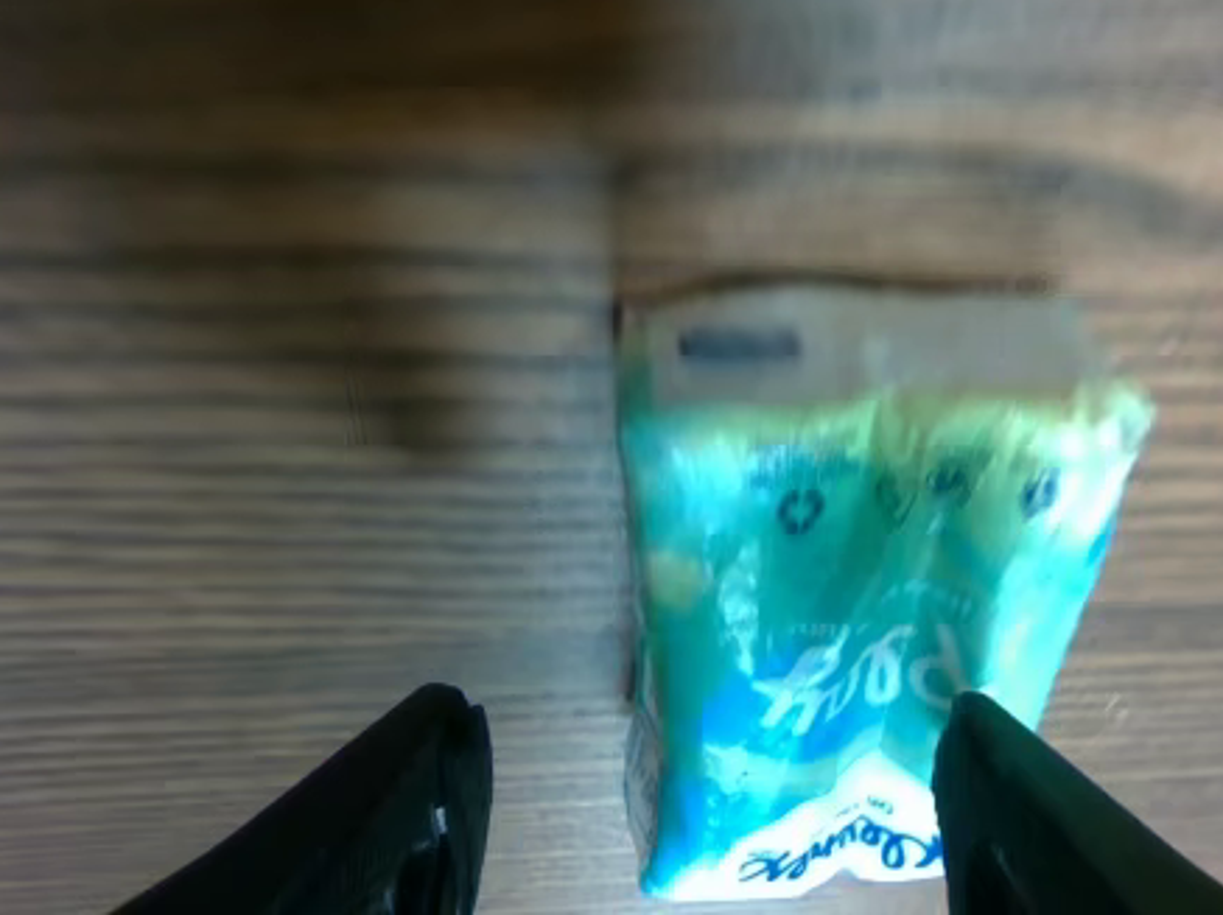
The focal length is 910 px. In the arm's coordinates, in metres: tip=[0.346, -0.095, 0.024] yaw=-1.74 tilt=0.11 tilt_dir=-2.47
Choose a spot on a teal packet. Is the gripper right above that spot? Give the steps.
Teal packet: pixel (885, 435)
Spot straight below the gripper: (695, 711)
Gap right in the picture ≈ 0.019 m
Gap up in the picture ≈ 0.033 m
Picture right, in the arm's axes = (cos(yaw), sin(yaw)) = (cos(-1.74), sin(-1.74)) = (-0.168, -0.986)
Picture up, in the arm's axes = (-sin(yaw), cos(yaw)) = (0.986, -0.168)
Move = gap right · picture right + gap up · picture up = 0.019 · (-0.168, -0.986) + 0.033 · (0.986, -0.168) = (0.029, -0.024) m
New position = tip + move = (0.346, -0.095) + (0.029, -0.024) = (0.375, -0.119) m
Length of the move = √(0.029² + (-0.024)²) = 0.038 m
Lined up (within 0.02 m)? 0.038 ≥ 0.02, so no
